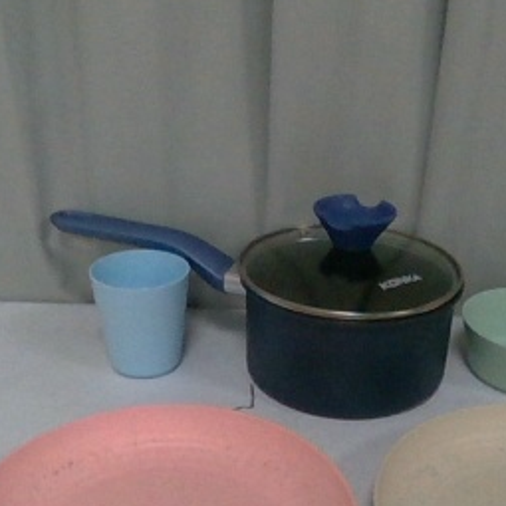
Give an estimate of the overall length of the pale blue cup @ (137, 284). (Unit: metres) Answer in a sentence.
Based on the photo, the length of the pale blue cup @ (137, 284) is estimated at 0.100 m.

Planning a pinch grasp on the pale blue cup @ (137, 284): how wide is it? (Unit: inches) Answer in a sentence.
From the image, the width of the pale blue cup @ (137, 284) is estimated at 2.5 in.

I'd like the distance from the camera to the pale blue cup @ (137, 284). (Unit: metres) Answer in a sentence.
The depth of the pale blue cup @ (137, 284) is 0.635 m.

